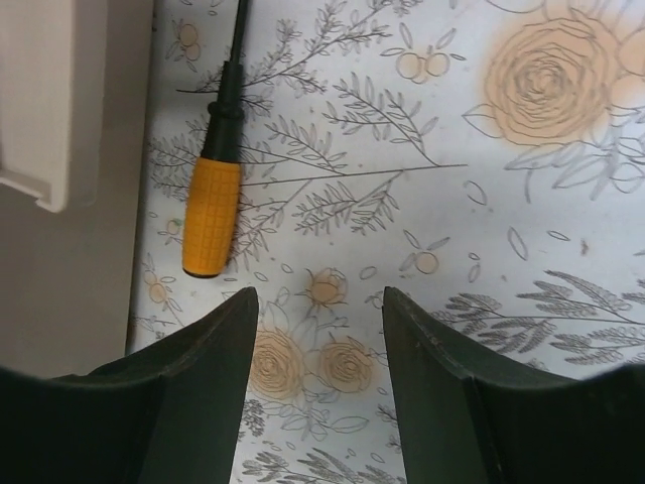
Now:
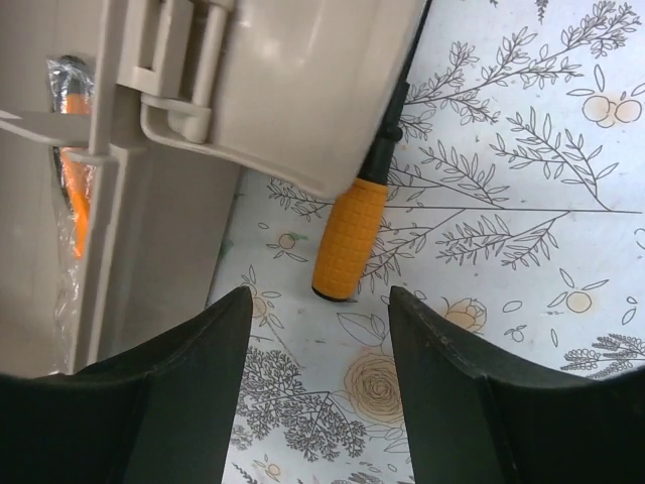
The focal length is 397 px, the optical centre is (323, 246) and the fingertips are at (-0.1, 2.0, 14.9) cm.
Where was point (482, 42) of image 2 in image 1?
[301, 17]
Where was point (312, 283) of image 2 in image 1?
[183, 264]
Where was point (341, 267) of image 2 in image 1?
[207, 246]
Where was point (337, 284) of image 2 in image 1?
[206, 263]
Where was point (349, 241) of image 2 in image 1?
[210, 220]
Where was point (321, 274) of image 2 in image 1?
[190, 255]
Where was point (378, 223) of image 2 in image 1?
[238, 201]
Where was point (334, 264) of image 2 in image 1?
[201, 244]
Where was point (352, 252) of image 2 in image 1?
[214, 230]
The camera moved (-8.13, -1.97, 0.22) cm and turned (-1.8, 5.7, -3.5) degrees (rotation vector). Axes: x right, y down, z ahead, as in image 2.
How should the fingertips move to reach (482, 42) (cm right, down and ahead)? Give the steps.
Match in image 1: (301, 17)
Lens distortion: small
Without the rotation = (301, 17) rotated by (1.8, -5.7, 3.5) degrees = (275, -4)
Shift in x = 275 - 482 = -207 px
Pixels from centre = 275 - 323 = -48 px
Depth = (focal length · move right - pixels from centre · move ahead) / shift = (397 · (-8.13) - (-48) · 0.22) / (-207) = (-3227.61 - (-10.56)) / (-207) = -3217.05 / (-207) = 15.5 cm
Right of the camera = (x - centre x) · depth / focal length = (482 - 323) · 15.5 / 397 = 6.2 cm
Down from the camera = (y - centre y) · depth / focal length = (42 - 246) · 15.5 / 397 = -8.0 cm
From the fingertips = (right, down, depth) - fingertips = (6.2, -8.0, 15.5) - (-0.1, 2.0, 14.9) = (6.3, -10.0, 0.6) cm
Would closing now pinch that exact spot? no
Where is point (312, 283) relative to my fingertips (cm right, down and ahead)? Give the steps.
Match in image 1: (183, 264)
Lens distortion: small
Without the rotation = (183, 264) rotated by (1.8, -5.7, 3.5) degrees = (136, 242)
Shift in x = 136 - 312 = -176 px
Pixels from centre = 136 - 323 = -187 px
Depth = (focal length · move right - pixels from centre · move ahead) / shift = (397 · (-8.13) - (-187) · 0.22) / (-176) = (-3227.61 - (-41.14)) / (-176) = -3186.47 / (-176) = 18.1 cm
Right of the camera = (x - centre x) · depth / focal length = (312 - 323) · 18.1 / 397 = -0.5 cm
Down from the camera = (y - centre y) · depth / focal length = (283 - 246) · 18.1 / 397 = 1.7 cm
From the fingertips = (right, down, depth) - fingertips = (-0.5, 1.7, 18.1) - (-0.1, 2.0, 14.9) = (-0.4, -0.3, 3.2) cm
Would closing now pinch that exact spot? no
